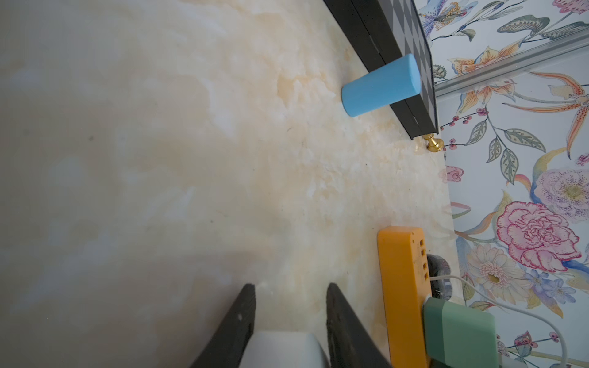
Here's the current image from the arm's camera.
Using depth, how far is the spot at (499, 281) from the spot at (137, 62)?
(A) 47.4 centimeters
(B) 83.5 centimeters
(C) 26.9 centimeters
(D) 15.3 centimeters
(B) 83.5 centimeters
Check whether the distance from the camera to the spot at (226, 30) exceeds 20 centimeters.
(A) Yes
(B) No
(B) No
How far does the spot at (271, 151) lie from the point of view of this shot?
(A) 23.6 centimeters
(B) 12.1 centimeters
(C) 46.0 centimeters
(B) 12.1 centimeters
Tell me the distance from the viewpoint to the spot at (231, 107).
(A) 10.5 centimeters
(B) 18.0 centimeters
(A) 10.5 centimeters
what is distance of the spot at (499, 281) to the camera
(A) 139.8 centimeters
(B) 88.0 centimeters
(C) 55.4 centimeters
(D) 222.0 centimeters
(C) 55.4 centimeters
